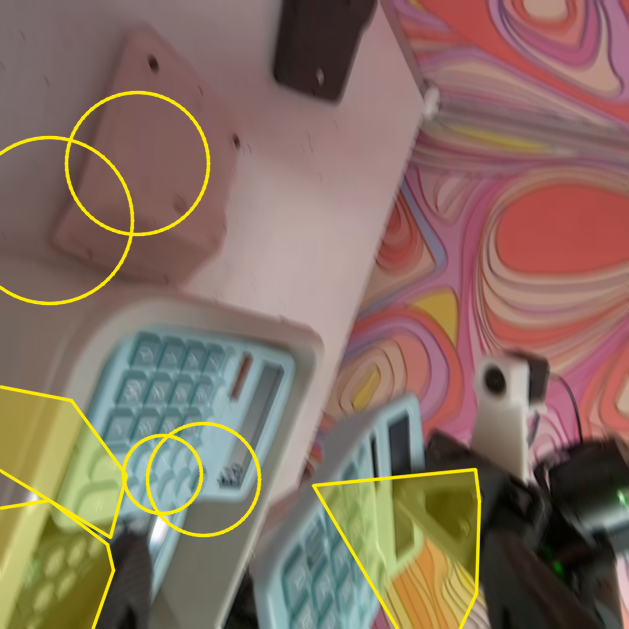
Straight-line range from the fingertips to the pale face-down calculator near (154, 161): 27.5 centimeters.
